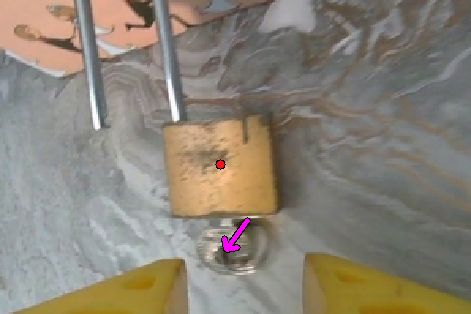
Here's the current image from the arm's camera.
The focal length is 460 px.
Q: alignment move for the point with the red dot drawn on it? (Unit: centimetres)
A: left 0.6, up 0.9
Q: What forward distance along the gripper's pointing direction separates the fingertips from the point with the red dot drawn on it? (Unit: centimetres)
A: 2.9
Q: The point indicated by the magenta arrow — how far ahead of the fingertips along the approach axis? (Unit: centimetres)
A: 2.9
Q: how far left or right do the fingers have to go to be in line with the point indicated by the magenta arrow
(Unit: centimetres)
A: left 0.5
